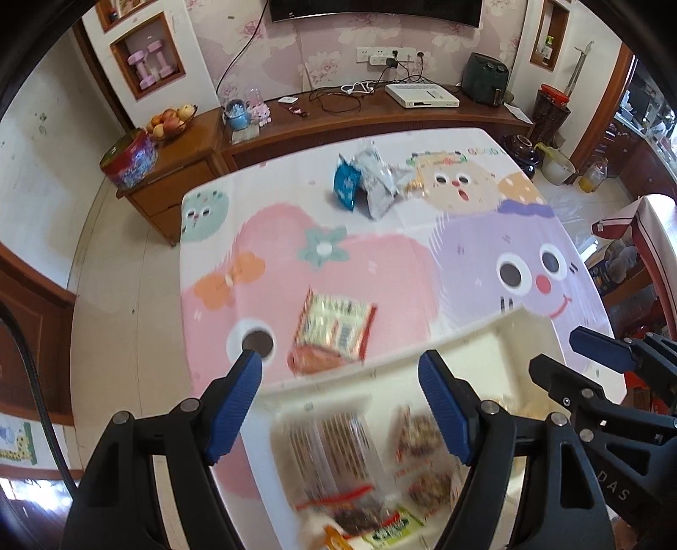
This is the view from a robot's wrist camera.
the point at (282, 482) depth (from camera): 8.0 in
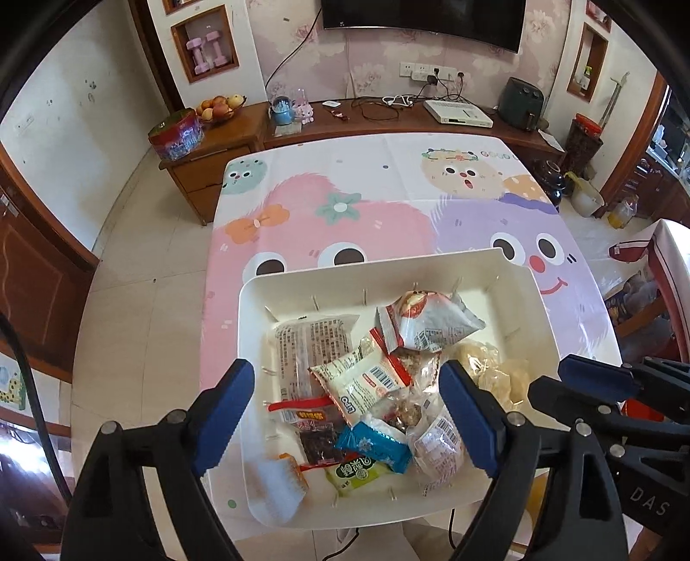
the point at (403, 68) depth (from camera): 40.8 in
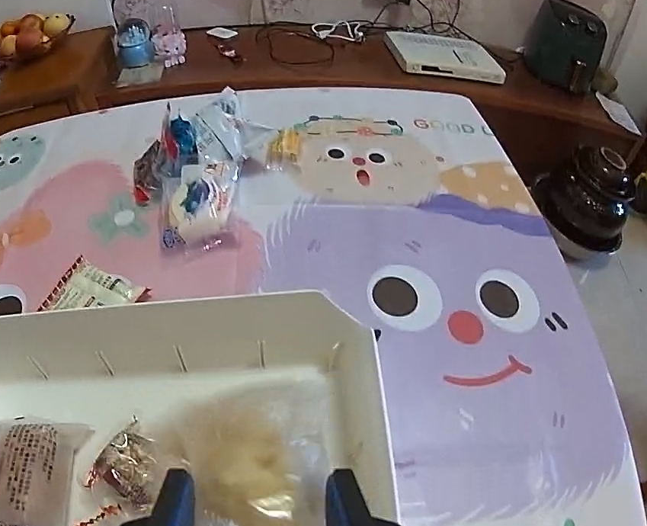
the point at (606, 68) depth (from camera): 56.7 in
